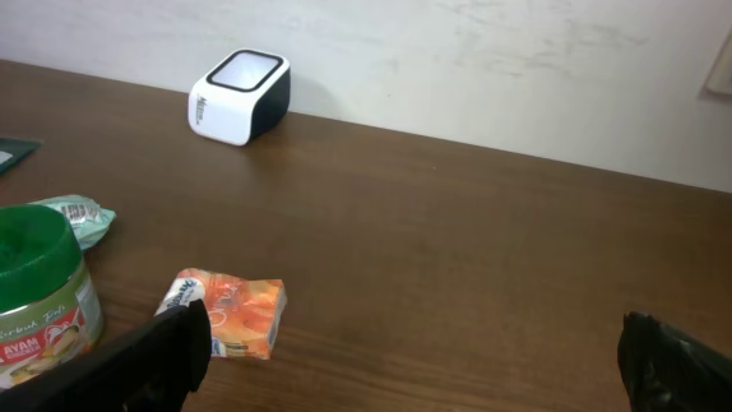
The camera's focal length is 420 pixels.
lateral delta fingertips to the packet seen at (245, 304)
Left 107 mm.

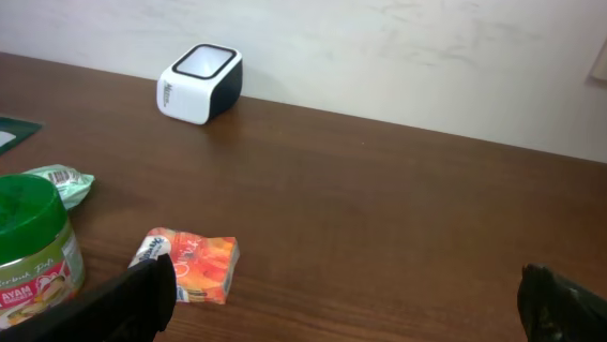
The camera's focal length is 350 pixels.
lateral delta fingertips to the packet seen at (205, 256)
Left 107 mm.

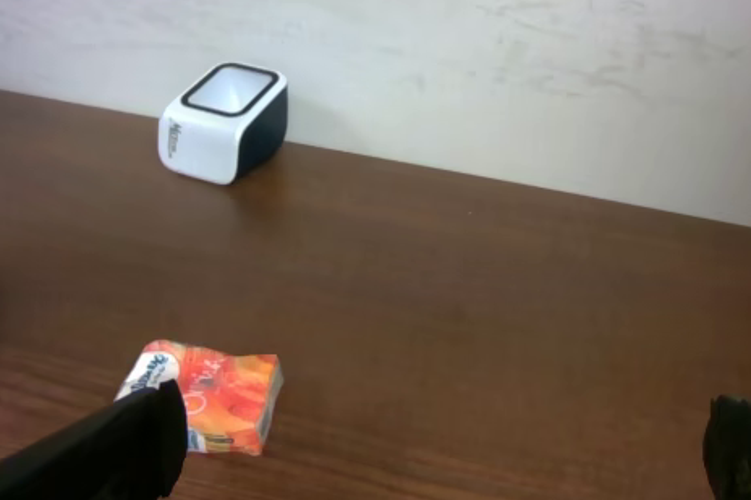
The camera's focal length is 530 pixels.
lateral delta fingertips to the packet seen at (230, 384)
Left 107 mm.

